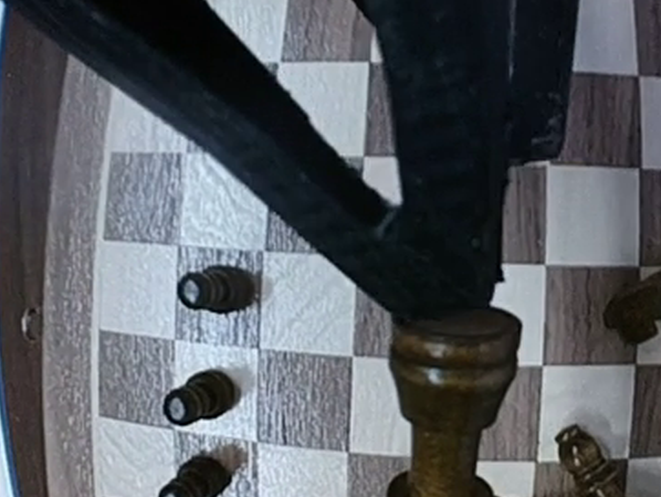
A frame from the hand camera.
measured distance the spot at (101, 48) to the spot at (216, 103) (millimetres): 15
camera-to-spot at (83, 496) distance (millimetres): 205
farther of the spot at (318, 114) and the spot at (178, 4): spot at (318, 114)
